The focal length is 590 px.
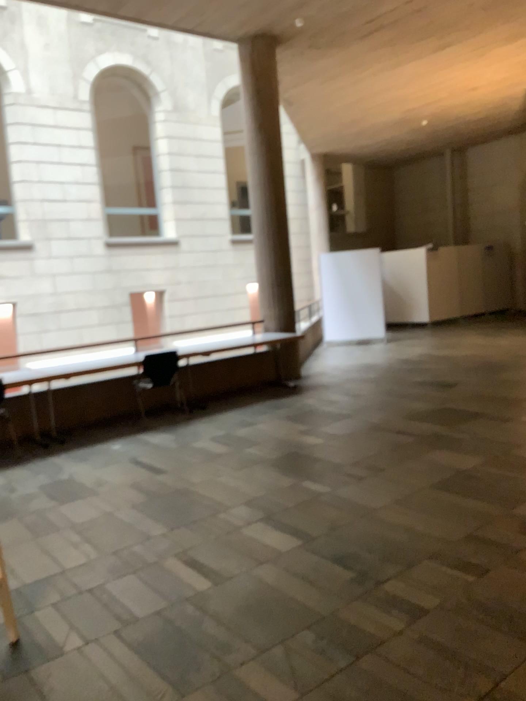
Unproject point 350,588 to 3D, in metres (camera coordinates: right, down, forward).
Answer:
(0.41, 1.14, 2.81)

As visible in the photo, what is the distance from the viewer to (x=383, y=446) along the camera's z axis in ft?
16.3

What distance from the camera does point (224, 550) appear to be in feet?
10.9

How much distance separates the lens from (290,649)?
238cm

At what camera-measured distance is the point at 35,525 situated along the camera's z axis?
154 inches

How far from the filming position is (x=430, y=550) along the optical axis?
312 centimetres

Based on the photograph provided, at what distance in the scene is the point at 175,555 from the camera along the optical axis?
3.32 meters

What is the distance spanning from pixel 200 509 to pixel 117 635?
1.41 metres

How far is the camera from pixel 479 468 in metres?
4.27

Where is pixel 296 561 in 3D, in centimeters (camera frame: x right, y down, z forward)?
(17, 113, 313)

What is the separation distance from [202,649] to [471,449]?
9.73ft

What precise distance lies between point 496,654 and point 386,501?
159 centimetres

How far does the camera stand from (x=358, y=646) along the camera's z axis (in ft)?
7.75

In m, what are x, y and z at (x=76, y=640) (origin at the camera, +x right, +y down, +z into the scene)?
(-0.82, 1.28, 2.58)

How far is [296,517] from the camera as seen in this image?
370 centimetres
